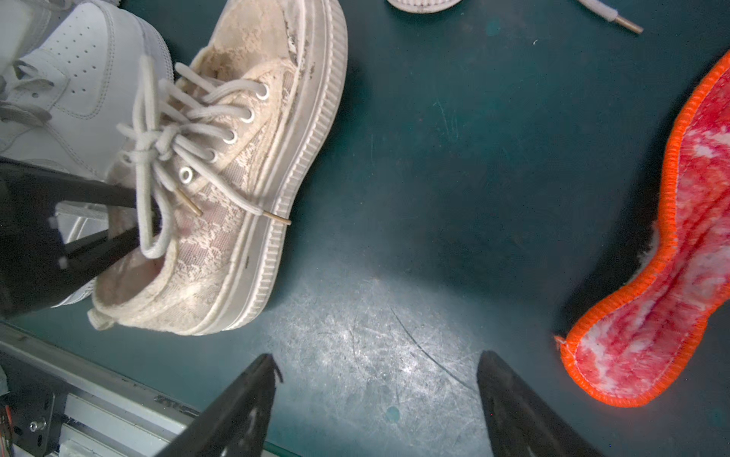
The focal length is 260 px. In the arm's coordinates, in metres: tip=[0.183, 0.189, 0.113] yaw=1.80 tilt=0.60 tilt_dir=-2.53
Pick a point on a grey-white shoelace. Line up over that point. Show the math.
Grey-white shoelace: pixel (161, 141)
Going straight down, the gripper lands at: (402, 309)
Gap right in the picture: about -0.129 m
Gap up in the picture: about 0.101 m
Picture right, in the arm's axes = (cos(yaw), sin(yaw)) = (cos(1.80), sin(1.80)) = (-0.227, 0.974)
Picture up, in the arm's axes = (-sin(yaw), cos(yaw)) = (-0.974, -0.227)
Move = gap right * picture right + gap up * picture up = -0.129 * (-0.227, 0.974) + 0.101 * (-0.974, -0.227) = (-0.069, -0.149) m
Goal = tip + move = (0.183, 0.189) + (-0.069, -0.149) = (0.114, 0.040) m
Length of the move = sqrt((-0.069)^2 + (-0.149)^2) = 0.164 m
Lined up before moving (within 0.02 m)? 0.164 >= 0.02, so no
